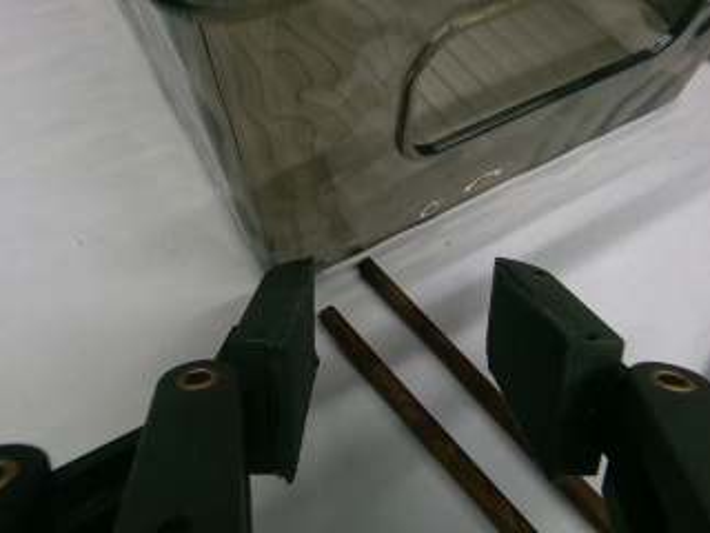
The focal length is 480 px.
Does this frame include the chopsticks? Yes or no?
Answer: yes
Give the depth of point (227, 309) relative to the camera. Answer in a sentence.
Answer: Looking through the camera, point (227, 309) is about 12.4 cm away.
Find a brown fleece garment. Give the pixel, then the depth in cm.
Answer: I'd need a view that shows the brown fleece garment, and this one doesn't.
